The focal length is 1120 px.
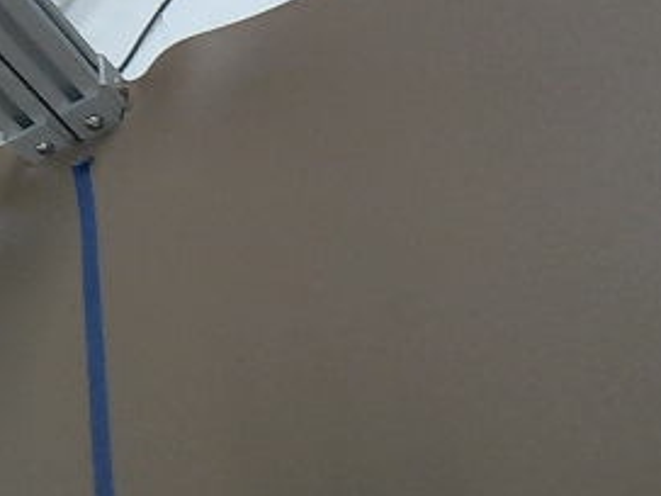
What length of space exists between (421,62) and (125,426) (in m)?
0.22

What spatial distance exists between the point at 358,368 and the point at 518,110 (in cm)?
13.6

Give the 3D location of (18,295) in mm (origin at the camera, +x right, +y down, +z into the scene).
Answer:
(-163, 25, 578)

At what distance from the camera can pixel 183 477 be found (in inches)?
18.50

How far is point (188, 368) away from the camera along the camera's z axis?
0.50 m

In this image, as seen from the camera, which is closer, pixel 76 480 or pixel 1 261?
pixel 76 480

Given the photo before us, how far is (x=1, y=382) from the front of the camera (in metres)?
0.55

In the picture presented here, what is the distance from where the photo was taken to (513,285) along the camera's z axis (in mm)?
452

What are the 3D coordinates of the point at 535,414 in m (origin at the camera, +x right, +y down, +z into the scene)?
(0.076, 0.062, 0.417)

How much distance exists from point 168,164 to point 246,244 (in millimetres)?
82

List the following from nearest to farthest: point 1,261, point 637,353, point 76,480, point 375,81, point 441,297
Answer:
point 637,353
point 441,297
point 76,480
point 375,81
point 1,261

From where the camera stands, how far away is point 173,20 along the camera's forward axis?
832 mm

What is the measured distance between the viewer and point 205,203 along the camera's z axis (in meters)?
0.56

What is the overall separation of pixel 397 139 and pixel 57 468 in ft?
0.71

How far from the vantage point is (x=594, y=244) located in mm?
447

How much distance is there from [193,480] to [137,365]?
73mm

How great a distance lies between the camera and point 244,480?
45.6 centimetres

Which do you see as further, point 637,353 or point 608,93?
point 608,93

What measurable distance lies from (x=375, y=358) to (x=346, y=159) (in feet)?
0.36

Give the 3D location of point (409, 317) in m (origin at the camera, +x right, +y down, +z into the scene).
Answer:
(0.033, 0.029, 0.465)

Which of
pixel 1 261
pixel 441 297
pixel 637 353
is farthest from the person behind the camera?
pixel 1 261

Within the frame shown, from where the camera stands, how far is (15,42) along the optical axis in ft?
1.86

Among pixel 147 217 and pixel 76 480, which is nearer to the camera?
pixel 76 480
